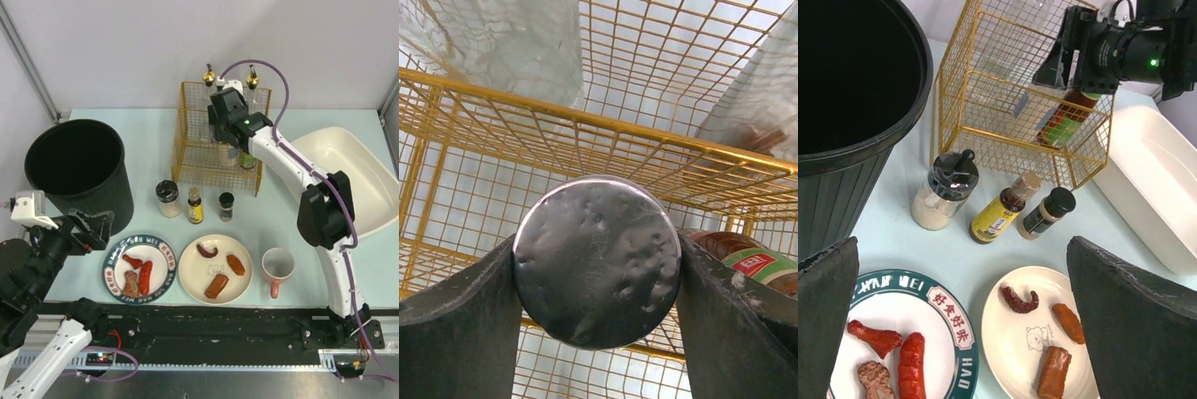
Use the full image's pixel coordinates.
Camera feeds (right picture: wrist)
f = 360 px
How far to go forward till I'm level with the plates at (963, 339) (inches)?
3 inches.

